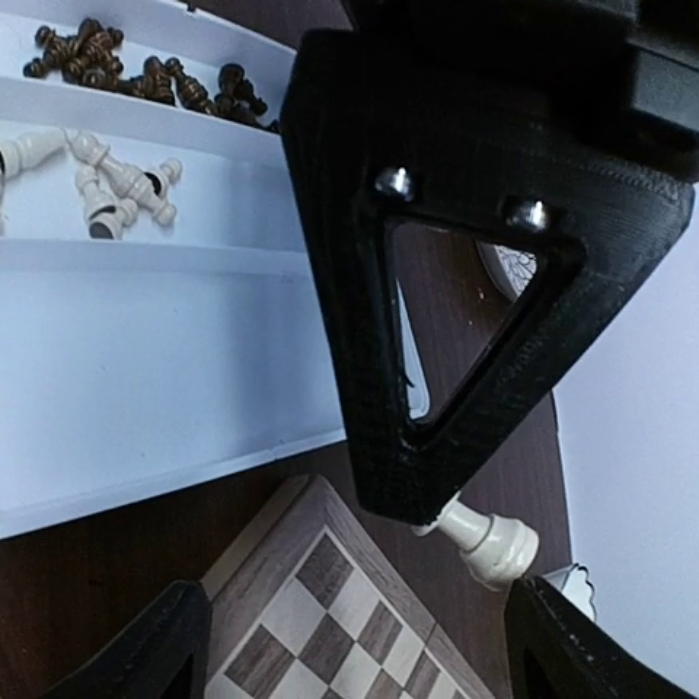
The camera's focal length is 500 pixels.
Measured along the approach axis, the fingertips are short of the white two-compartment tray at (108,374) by 12 cm.
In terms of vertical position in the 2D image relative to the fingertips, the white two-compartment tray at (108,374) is further up.
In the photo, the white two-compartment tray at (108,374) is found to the left of the gripper.
